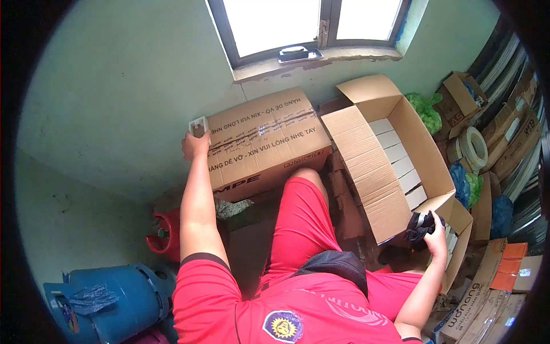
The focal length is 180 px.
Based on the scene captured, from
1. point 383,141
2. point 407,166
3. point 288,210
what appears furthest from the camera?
point 383,141

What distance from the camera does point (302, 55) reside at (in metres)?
0.541

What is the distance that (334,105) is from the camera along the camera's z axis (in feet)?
2.756

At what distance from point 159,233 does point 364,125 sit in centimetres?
95.2

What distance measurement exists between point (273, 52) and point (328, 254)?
73.6cm

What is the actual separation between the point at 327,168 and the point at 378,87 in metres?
0.452

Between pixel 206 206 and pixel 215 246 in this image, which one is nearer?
pixel 215 246

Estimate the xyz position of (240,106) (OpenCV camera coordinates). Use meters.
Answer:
(-0.174, -0.277, 0.646)

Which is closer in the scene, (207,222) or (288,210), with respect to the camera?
(207,222)

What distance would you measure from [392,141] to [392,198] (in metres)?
0.424

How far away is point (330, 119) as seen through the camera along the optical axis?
1.867ft

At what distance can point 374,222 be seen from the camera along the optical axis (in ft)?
1.592

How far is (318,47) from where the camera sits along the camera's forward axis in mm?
570

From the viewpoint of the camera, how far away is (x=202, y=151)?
0.501 metres

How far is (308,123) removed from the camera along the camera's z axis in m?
0.604

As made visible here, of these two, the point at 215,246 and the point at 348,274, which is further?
the point at 348,274

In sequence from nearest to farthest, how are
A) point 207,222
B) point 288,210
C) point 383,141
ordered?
point 207,222 → point 288,210 → point 383,141

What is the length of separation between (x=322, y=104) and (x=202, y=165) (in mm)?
623

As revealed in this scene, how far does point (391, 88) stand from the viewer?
1.996ft

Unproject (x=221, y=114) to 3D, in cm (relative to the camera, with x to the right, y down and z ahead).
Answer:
(-25.1, -24.8, 64.1)

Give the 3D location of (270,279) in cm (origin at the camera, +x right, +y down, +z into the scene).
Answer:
(-4.3, 30.8, 46.5)

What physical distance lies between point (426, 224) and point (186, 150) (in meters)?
0.823

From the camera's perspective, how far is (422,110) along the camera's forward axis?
839 mm
